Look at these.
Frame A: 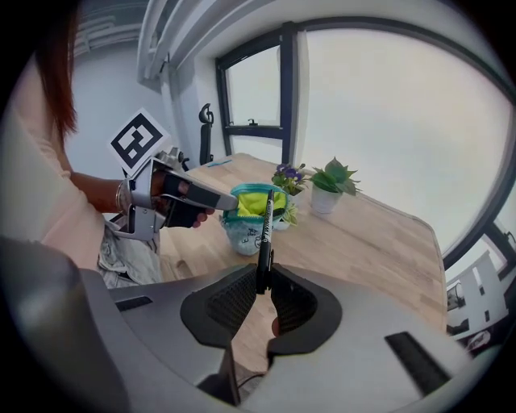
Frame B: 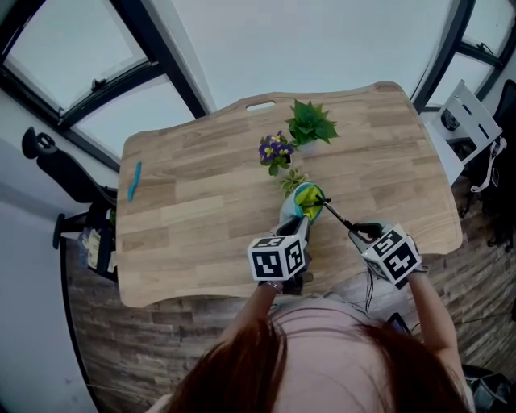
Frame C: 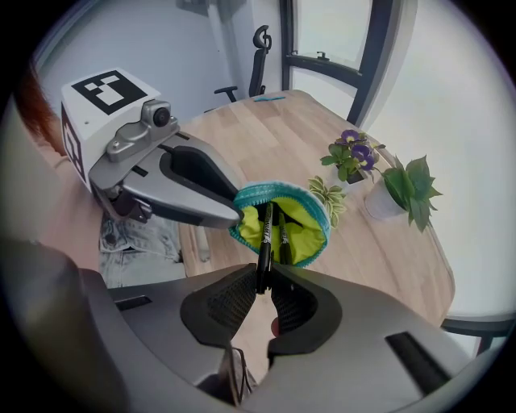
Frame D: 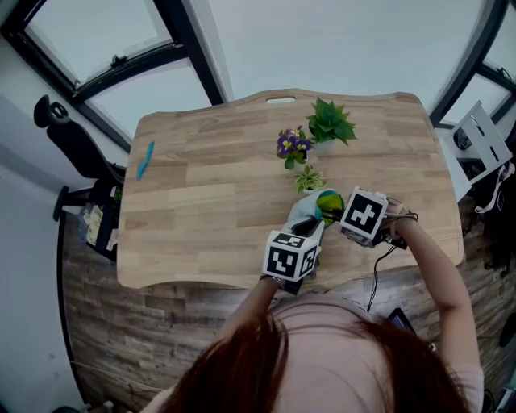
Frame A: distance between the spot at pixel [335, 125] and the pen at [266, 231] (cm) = 95.0
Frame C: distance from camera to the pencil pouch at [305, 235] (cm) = 11.6
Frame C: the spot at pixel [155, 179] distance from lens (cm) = 7.1
